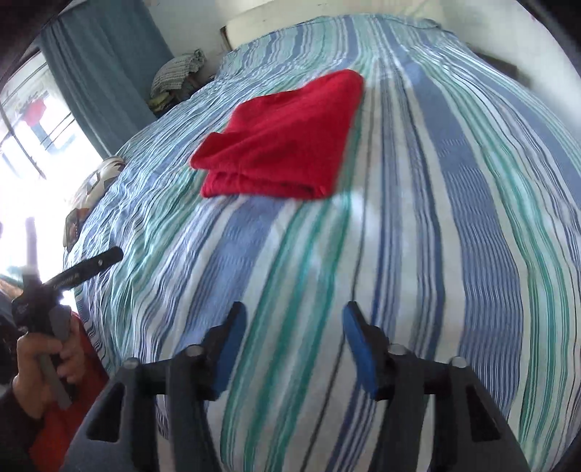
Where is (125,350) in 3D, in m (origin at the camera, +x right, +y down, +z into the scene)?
(-0.172, 0.104, 0.166)

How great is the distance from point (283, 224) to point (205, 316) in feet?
0.297

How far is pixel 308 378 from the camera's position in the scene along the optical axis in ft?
0.353

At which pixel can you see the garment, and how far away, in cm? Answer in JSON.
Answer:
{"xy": [283, 145], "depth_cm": 18.8}

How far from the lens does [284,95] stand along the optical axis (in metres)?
0.293

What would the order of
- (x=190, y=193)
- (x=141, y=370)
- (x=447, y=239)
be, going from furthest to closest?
(x=190, y=193) → (x=447, y=239) → (x=141, y=370)

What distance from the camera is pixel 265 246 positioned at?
0.163 meters

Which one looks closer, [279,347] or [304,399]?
[304,399]

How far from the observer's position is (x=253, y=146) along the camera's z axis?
0.658ft

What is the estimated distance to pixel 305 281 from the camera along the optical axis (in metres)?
0.139

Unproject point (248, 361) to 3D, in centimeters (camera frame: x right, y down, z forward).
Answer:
(-2.7, 6.8, 12.3)

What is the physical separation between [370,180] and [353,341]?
0.125m

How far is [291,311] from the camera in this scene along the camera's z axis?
13.2 centimetres

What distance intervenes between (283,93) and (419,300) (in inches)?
13.82

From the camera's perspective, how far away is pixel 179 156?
14.26 inches

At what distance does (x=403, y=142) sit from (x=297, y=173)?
111mm

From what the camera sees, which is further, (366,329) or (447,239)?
(447,239)

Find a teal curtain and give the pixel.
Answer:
(106,69)

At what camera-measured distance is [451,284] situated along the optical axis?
0.347 ft
